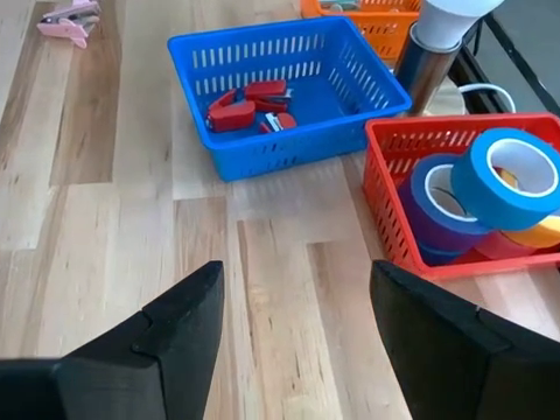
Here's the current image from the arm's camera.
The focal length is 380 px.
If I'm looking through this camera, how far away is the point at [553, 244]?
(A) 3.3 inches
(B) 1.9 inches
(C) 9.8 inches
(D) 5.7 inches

(C)

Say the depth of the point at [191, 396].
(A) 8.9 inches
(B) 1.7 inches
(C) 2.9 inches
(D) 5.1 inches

(C)

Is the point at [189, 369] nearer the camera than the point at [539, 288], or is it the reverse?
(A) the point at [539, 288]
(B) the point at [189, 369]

(B)

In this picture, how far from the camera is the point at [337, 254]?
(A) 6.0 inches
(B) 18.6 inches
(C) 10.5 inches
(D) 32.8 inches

(C)

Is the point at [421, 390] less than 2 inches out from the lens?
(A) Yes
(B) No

(B)

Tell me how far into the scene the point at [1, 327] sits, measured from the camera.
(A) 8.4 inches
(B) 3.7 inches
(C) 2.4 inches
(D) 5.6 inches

(A)

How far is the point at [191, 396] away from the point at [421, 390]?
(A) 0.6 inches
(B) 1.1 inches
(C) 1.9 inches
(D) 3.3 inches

(C)

